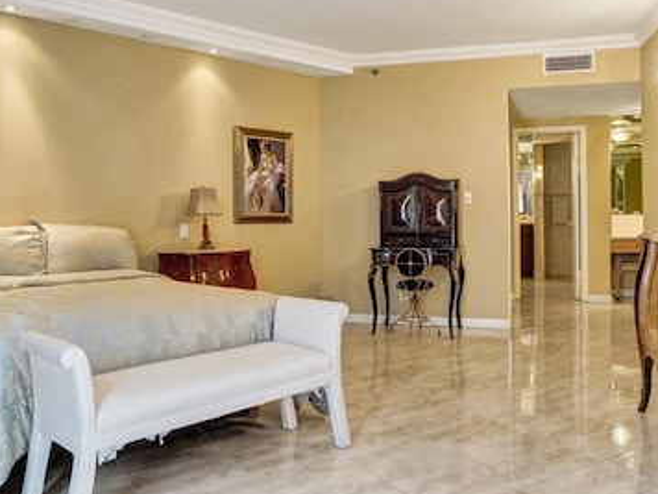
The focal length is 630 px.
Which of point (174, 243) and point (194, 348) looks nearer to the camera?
point (194, 348)

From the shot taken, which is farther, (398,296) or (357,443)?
(398,296)

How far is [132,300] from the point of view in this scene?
3072 millimetres

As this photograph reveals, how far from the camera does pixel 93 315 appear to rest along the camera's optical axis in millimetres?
2761

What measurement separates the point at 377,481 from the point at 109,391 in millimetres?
1154

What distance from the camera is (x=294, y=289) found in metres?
6.46

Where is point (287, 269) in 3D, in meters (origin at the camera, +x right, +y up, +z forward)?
(-0.42, -0.22, 6.39)

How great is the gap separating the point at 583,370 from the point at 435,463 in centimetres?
213

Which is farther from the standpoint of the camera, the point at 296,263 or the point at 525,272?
the point at 525,272

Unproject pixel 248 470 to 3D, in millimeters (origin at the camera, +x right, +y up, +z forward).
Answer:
(-353, -970, 2815)

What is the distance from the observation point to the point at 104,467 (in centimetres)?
282

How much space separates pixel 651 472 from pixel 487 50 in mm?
4407

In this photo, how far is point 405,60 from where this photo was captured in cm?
635

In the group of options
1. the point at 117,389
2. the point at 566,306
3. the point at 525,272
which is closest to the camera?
the point at 117,389

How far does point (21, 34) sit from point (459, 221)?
423 centimetres

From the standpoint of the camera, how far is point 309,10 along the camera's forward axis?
492 cm

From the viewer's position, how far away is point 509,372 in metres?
4.52

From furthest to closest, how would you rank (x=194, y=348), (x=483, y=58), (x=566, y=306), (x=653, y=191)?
1. (x=566, y=306)
2. (x=483, y=58)
3. (x=653, y=191)
4. (x=194, y=348)

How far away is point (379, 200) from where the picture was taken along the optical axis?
6487 millimetres

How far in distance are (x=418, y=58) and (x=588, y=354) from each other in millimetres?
3208

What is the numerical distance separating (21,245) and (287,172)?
9.55 ft

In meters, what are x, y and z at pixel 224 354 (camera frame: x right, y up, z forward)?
(-0.48, -0.49, 2.93)

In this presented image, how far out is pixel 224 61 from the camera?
576 centimetres
